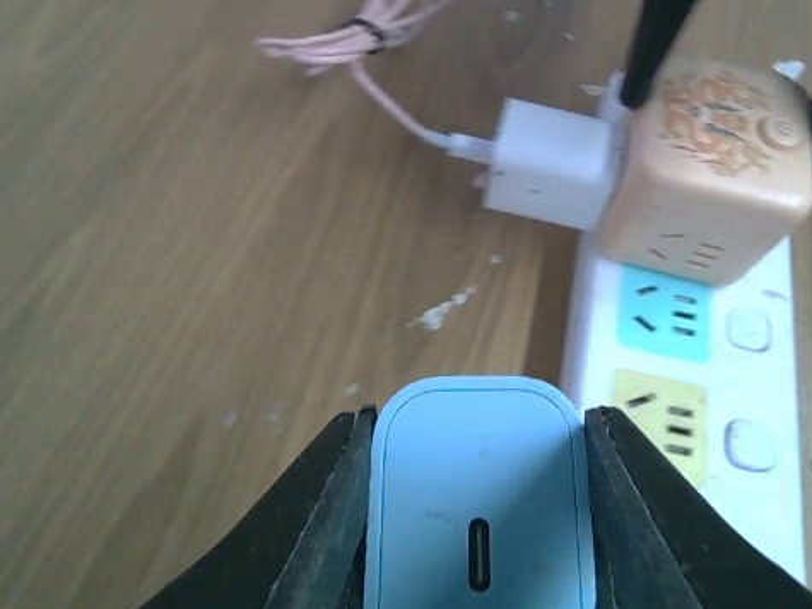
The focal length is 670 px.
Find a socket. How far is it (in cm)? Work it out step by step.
Pixel: (662, 307)
Endpoints: (620, 305), (707, 323)
Apparent size = sqrt((707 - 620)**2 + (323 - 305)**2) = 89 px
Real size ~ 3.2 cm
Depth = focal length * real size / apparent size = 670 * 3.2 / 89 = 24.1 cm
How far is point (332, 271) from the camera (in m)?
0.270
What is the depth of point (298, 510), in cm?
6.6
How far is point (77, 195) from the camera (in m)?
0.275
